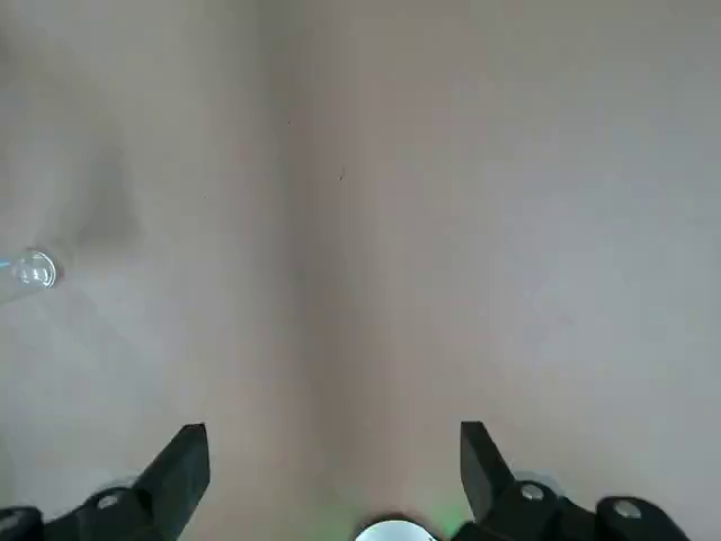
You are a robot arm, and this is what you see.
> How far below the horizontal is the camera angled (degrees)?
79
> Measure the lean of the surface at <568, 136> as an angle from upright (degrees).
90
